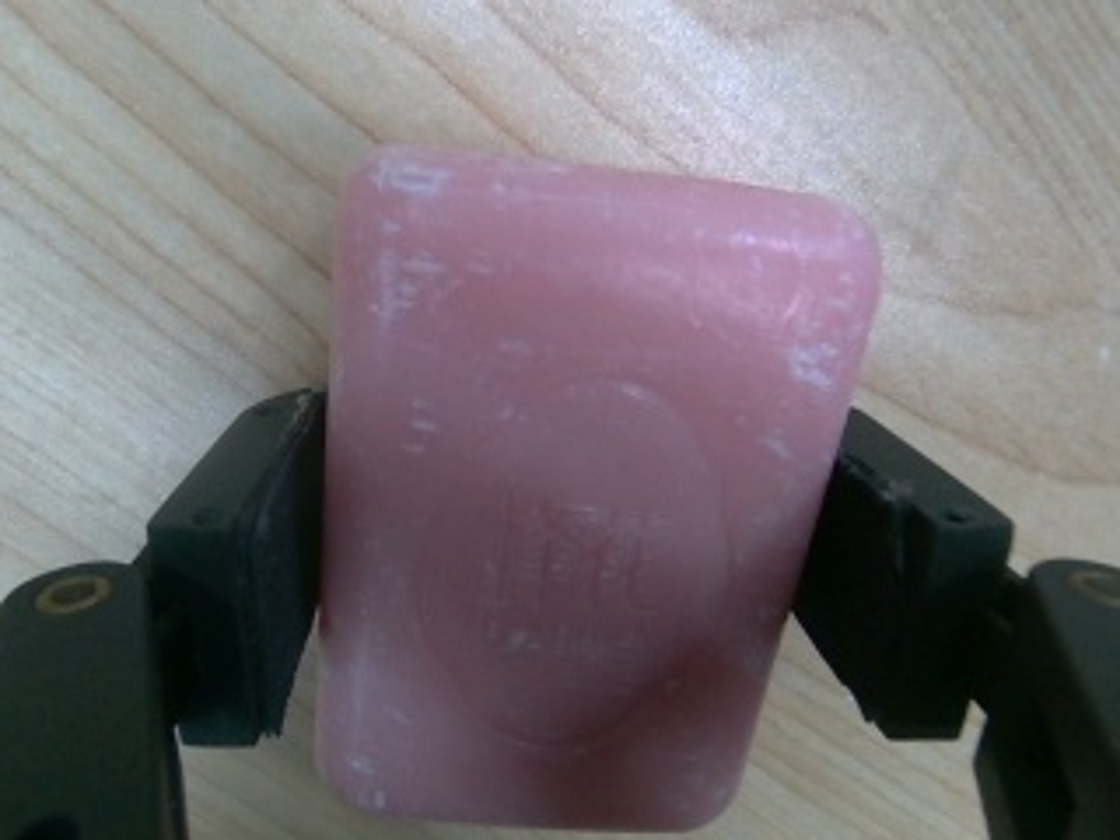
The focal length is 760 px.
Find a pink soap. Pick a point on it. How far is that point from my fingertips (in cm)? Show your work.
Where the fingertips would meet: at (562, 478), depth: about 11.2 cm
Pink soap: at (603, 323), depth: about 6.6 cm
Ahead = object depth - fingertip depth = 6.6 - 11.2 = -4.6 cm
Right of the fingertips: about 0.0 cm
Down from the fingertips: about -1.7 cm
Distance = sqrt(ahead^2 + right^2 + down^2) = sqrt((-4.6)^2 + 0.0^2 + (-1.7)^2) = 4.9 cm
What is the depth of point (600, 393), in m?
0.07
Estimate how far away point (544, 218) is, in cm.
6.3
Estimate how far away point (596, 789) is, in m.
0.08
